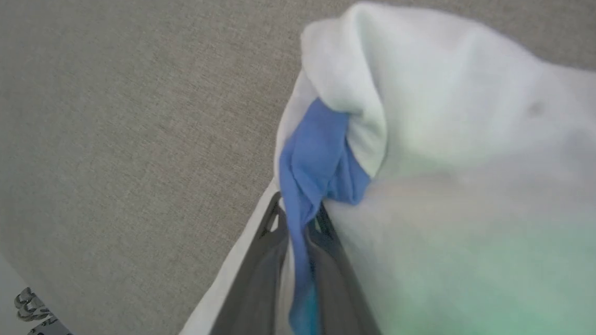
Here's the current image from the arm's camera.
Question: Find the distance between point (94, 327) and the camera.
Answer: 14.1 centimetres, roughly.

Question: please estimate depth for point (147, 42)
Answer: 14.9 centimetres or so.

Question: Along the viewing direction, how far away is point (146, 210)?
Answer: Around 13.7 centimetres.

Question: Find the depth of point (70, 106).
Answer: 15.8 centimetres or so.

Question: If I'm looking through this camera, how far away is point (162, 217)?
Answer: Looks like 13.5 centimetres.

Question: Depth estimate for point (168, 286), please.
Answer: Looks like 13.0 centimetres.

Question: i need the depth for point (539, 10)
Answer: Somewhere near 11.4 centimetres.

Question: How far is point (162, 217) away from point (146, 210)?
Answer: That's roughly 1.1 centimetres.

